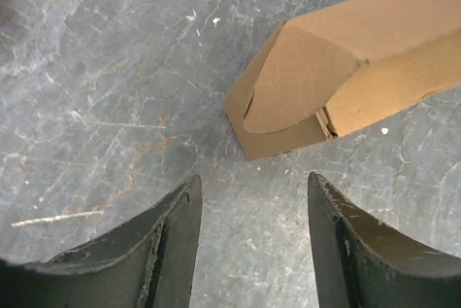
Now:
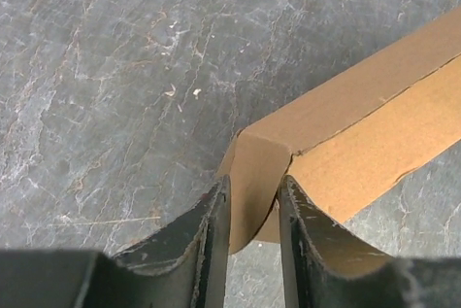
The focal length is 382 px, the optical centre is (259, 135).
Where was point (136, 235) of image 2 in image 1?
[140, 141]
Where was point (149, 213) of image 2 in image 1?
[156, 122]
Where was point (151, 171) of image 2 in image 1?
[163, 84]
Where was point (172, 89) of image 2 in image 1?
[193, 14]
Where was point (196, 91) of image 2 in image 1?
[215, 20]
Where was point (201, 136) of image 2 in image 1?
[215, 60]
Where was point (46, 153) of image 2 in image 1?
[65, 52]
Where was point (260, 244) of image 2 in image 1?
[259, 167]
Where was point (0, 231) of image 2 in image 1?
[12, 116]
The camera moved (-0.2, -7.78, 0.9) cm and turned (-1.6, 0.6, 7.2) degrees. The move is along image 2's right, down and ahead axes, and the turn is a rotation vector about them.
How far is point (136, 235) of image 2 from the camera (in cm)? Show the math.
Match in image 1: (140, 141)
Lens distortion: small
Without the rotation = (140, 141) rotated by (1.6, -0.6, -7.2) degrees = (137, 146)
Parallax in y = 146 - 235 = -89 px
Pixels from centre = 146 - 135 = 11 px
Depth = (focal length * move down - pixels from centre * move ahead) / parallax = (382 * (-7.78) - 11 * 0.9) / (-89) = (-2971.96 - 9.9) / (-89) = -2981.86 / (-89) = 33.5 cm
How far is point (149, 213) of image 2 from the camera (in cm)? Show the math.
Match in image 1: (156, 122)
Lens distortion: small
Without the rotation = (156, 122) rotated by (1.6, -0.6, -7.2) degrees = (150, 125)
Parallax in y = 125 - 213 = -88 px
Pixels from centre = 125 - 135 = -10 px
Depth = (focal length * move down - pixels from centre * move ahead) / parallax = (382 * (-7.78) - (-10) * 0.9) / (-88) = (-2971.96 - (-9)) / (-88) = -2962.96 / (-88) = 33.7 cm
